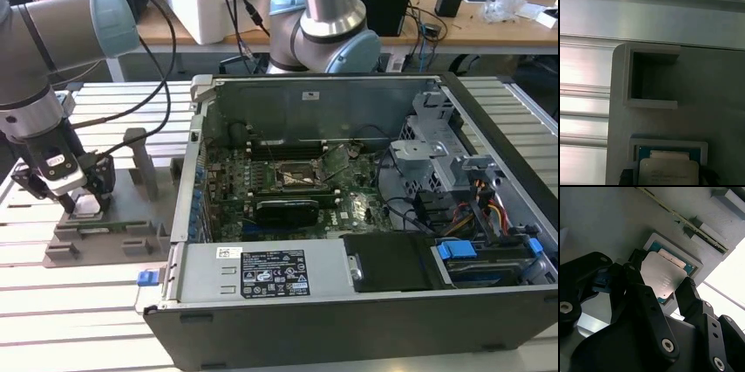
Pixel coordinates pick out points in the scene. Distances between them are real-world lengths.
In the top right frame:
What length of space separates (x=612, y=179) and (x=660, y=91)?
7.7 centimetres

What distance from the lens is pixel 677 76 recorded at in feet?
0.529

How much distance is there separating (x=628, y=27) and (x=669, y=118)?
0.079 meters

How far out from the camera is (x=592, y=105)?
0.166 m

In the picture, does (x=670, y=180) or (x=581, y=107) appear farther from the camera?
(x=581, y=107)

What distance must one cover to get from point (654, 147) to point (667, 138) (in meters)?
0.015

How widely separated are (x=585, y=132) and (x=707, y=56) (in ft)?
0.374

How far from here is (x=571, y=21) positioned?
166 millimetres

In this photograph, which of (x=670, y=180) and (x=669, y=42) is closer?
(x=670, y=180)

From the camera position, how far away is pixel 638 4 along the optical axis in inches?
6.59

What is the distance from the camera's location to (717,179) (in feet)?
0.423

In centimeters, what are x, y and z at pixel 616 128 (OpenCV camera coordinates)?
(-2.8, 2.8, 15.9)

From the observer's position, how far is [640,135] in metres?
0.159

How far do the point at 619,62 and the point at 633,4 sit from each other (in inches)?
1.93

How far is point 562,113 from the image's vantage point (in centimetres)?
16.6

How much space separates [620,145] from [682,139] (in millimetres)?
49

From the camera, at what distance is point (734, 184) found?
0.526 ft

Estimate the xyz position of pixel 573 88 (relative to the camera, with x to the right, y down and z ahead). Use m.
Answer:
(-0.063, -0.003, 0.166)

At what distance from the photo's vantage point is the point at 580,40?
16.7 cm

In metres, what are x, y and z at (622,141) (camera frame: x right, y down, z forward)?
(-0.023, 0.038, 0.158)
